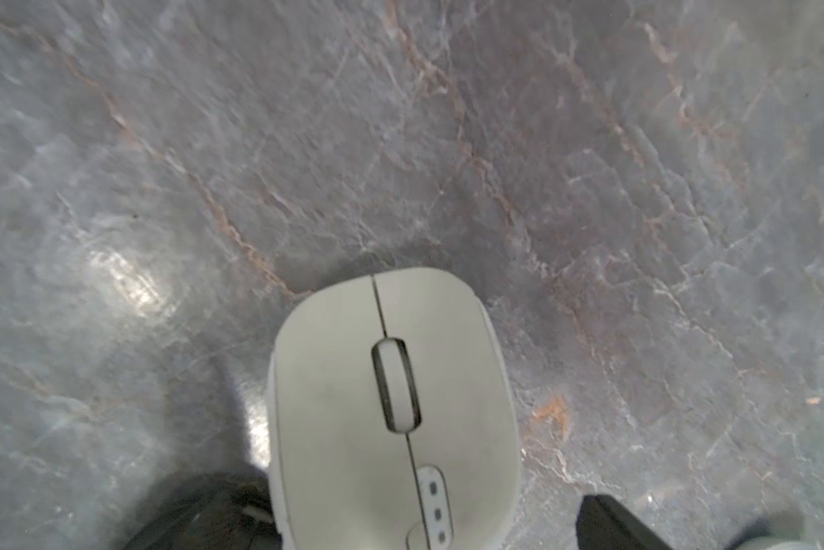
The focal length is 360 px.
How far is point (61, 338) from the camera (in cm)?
8.9
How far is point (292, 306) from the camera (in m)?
0.10
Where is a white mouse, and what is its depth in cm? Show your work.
Position in the image: (392, 422)
Edge pixels: (269, 472), (516, 425)
Apparent span = sqrt((516 - 269)^2 + (472 - 425)^2) = 251 px
Actual span ≈ 6.1 cm
Distance from the camera = focal length * actual span / apparent span = 360 * 6.1 / 251 = 8.7 cm
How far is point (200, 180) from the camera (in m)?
0.09
